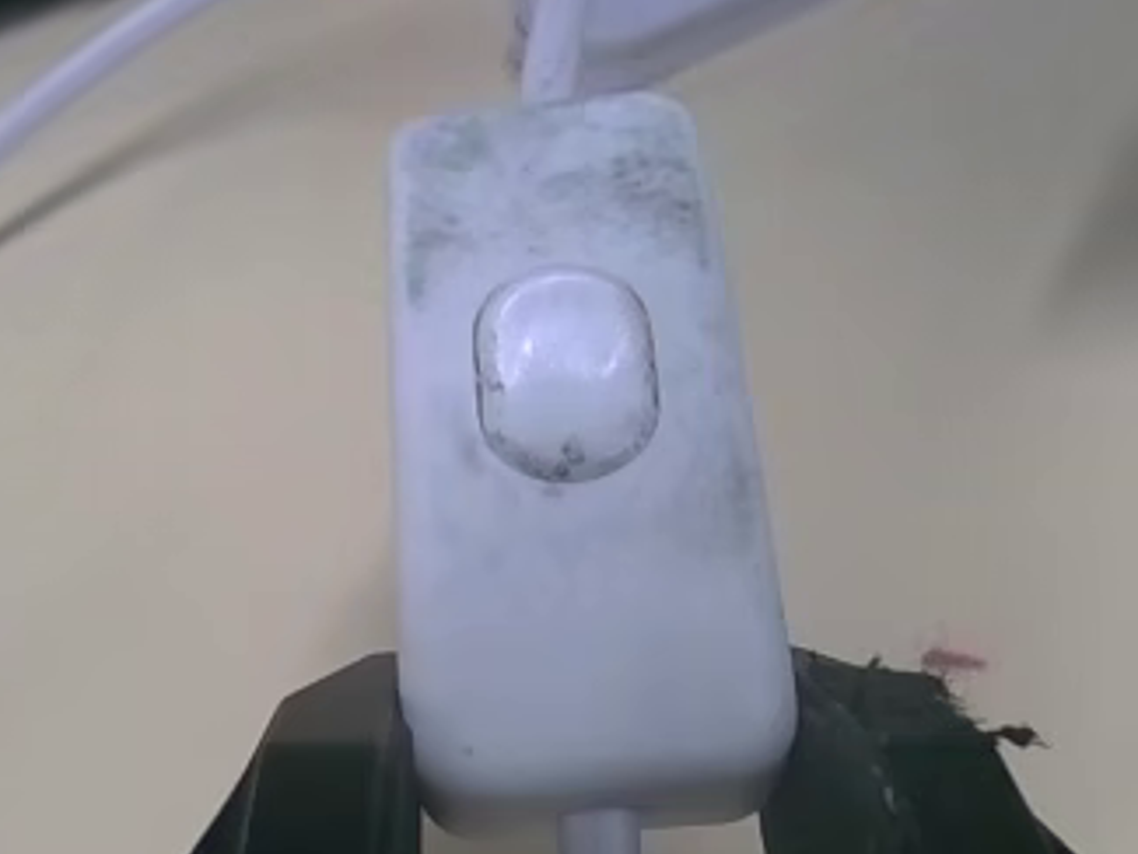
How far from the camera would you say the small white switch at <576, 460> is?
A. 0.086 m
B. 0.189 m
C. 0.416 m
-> A.
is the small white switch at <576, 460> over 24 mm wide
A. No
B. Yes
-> A.
